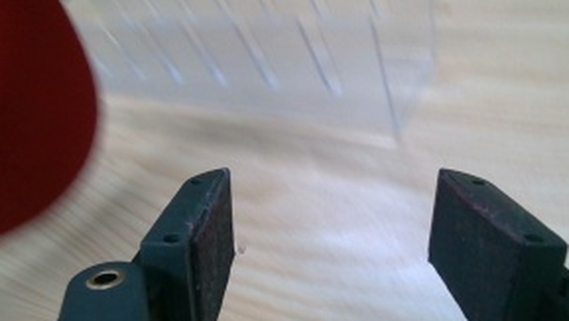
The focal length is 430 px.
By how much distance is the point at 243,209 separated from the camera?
226 mm

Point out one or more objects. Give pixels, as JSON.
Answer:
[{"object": "clear plastic rack", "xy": [276, 40]}]

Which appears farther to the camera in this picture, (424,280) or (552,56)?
(552,56)

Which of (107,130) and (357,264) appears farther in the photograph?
(107,130)

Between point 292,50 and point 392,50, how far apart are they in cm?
7.9

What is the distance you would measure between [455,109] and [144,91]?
0.219 m

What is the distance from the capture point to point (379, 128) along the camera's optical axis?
227mm

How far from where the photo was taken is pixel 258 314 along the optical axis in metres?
0.185

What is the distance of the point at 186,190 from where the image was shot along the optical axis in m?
0.094

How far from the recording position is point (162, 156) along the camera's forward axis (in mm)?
280

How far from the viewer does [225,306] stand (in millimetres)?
194

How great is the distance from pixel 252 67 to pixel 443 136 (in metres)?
0.106

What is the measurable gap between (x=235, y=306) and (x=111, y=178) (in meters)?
0.141

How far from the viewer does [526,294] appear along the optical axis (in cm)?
7.2

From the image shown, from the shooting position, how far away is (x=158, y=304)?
0.071 meters

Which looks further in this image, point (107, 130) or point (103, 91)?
point (103, 91)

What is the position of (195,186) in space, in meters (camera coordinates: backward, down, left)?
(-0.096, 0.006, 0.020)

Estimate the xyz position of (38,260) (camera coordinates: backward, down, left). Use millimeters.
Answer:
(-260, 61, 149)
